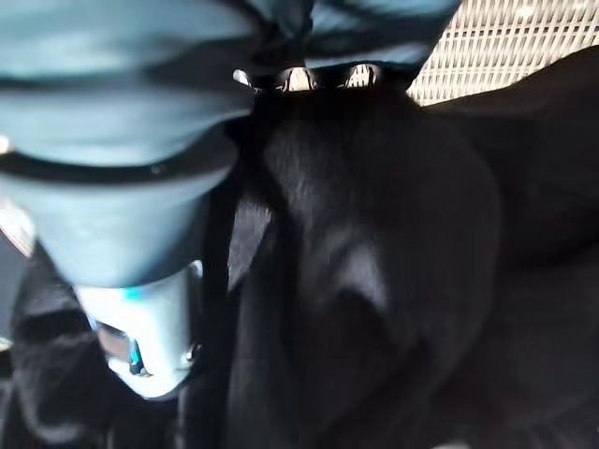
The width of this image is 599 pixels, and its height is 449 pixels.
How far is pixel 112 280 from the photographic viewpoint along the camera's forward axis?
0.071 metres

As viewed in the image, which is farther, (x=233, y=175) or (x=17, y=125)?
(x=233, y=175)

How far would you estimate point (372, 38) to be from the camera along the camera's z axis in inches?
2.78

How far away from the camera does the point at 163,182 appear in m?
0.058

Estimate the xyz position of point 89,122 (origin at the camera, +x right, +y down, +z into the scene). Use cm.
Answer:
(-3.2, -1.9, 4.8)

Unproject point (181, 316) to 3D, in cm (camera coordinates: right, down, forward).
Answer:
(-2.8, 2.1, 7.9)

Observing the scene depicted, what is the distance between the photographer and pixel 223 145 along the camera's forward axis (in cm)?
6.5

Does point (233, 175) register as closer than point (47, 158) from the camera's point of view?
No

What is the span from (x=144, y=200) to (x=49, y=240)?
26 millimetres

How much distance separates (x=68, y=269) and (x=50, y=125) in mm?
37

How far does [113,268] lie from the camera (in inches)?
2.74

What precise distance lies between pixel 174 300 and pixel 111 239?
0.87 inches

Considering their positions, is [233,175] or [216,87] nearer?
[216,87]

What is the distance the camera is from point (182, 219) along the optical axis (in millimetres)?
68

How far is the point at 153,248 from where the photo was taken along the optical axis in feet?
0.226

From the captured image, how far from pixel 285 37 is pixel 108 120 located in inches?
1.55

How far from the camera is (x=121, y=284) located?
72 mm

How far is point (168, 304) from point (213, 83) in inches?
2.10

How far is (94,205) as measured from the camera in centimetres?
5.7

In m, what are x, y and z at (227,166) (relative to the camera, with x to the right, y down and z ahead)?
(-0.013, -0.016, 0.065)
